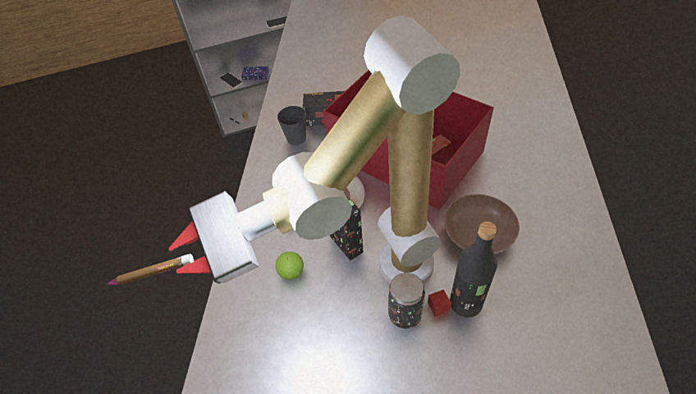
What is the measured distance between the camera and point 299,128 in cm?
139.4

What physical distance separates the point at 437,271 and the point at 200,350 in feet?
1.915

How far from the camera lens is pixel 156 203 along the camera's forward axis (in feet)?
8.445

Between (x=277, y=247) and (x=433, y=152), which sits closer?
(x=277, y=247)

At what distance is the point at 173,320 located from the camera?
213.1 cm

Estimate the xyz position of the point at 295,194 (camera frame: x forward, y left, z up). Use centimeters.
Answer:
(73.7, 8.2, 0.3)

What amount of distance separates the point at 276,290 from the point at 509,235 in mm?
594

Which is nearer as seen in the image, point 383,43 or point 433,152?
point 383,43

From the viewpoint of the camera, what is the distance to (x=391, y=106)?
683mm

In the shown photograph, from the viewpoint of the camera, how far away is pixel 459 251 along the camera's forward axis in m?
1.180

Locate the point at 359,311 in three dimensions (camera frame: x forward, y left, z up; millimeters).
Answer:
(1096, -28, -267)

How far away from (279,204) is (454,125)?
79.6cm

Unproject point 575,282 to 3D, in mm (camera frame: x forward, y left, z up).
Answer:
(1107, -537, -202)

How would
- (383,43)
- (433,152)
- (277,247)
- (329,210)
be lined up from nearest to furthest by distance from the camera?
(383,43) < (329,210) < (277,247) < (433,152)

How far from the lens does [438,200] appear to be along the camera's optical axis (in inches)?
48.75

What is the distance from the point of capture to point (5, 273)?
2348mm

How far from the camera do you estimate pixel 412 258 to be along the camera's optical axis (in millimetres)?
1023

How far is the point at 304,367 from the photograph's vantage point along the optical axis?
40.29 inches

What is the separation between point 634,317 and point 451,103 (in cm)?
69.6

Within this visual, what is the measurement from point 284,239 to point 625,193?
6.519 feet

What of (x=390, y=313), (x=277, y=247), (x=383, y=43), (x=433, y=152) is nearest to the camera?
(x=383, y=43)

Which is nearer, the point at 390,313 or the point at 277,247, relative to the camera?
the point at 390,313

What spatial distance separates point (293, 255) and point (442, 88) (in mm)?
605
